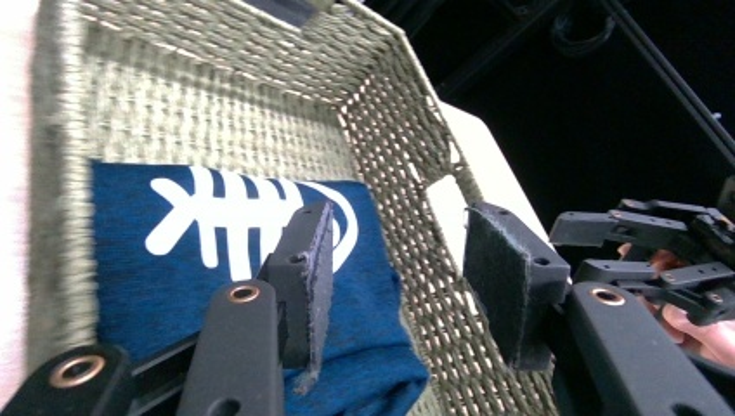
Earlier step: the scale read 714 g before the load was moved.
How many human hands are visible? One, partly visible
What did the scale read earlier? 714 g
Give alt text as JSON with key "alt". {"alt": "Black gripper fingers over a woven basket holding a navy cloth with a white fish skeleton print"}
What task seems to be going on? A gripper seems to be placing a folded navy cloth into a woven basket or taking it out.
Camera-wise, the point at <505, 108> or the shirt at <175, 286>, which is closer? The shirt at <175, 286> is closer to the camera.
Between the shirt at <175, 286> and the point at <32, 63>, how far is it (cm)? About 17.5 centimeters, straight-line.
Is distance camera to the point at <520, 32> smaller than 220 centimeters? yes
